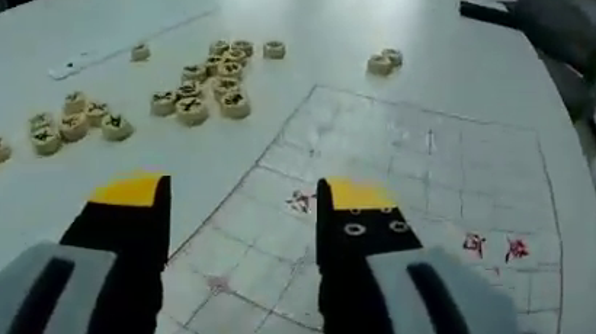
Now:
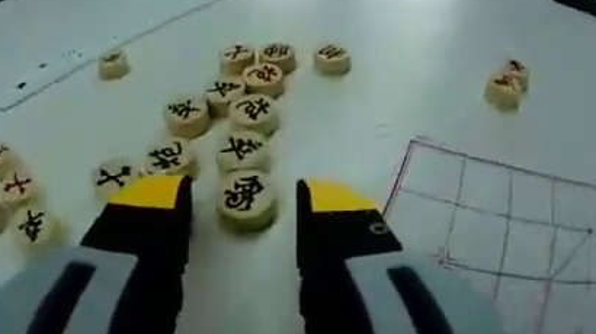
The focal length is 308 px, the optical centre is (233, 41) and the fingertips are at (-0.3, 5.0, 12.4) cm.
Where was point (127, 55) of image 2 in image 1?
[128, 58]
